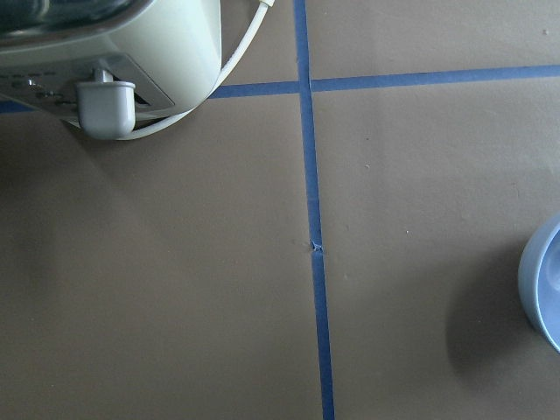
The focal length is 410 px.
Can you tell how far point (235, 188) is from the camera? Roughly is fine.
34 centimetres.
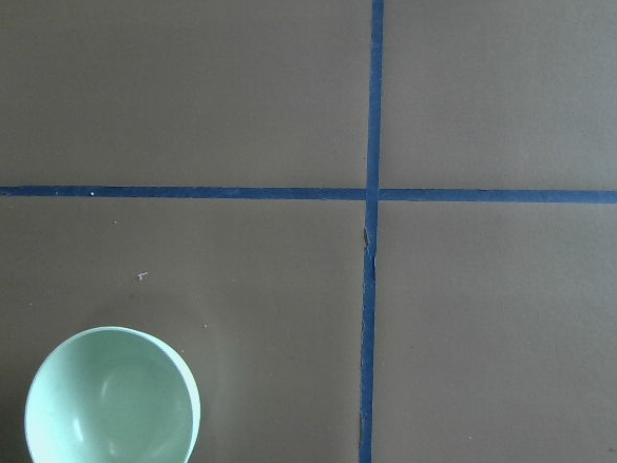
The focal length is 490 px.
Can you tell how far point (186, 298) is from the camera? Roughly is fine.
42 centimetres.
